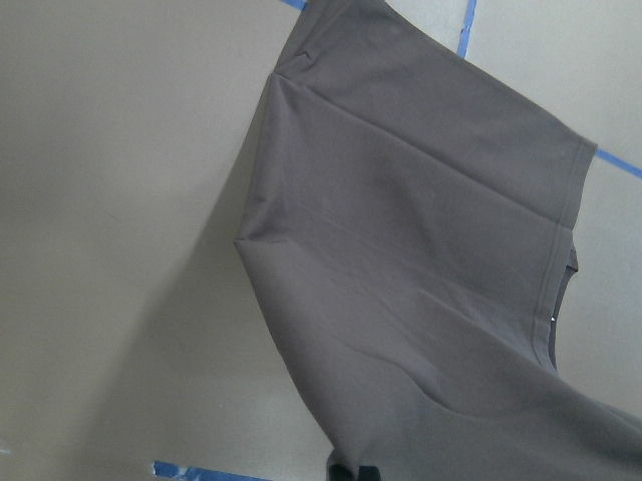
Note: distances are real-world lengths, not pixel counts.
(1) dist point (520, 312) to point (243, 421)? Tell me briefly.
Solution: About 28.6 cm.
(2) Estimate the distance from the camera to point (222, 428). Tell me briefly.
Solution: Looks like 36.3 cm.
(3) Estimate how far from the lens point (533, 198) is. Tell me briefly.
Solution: 47.9 cm, roughly.
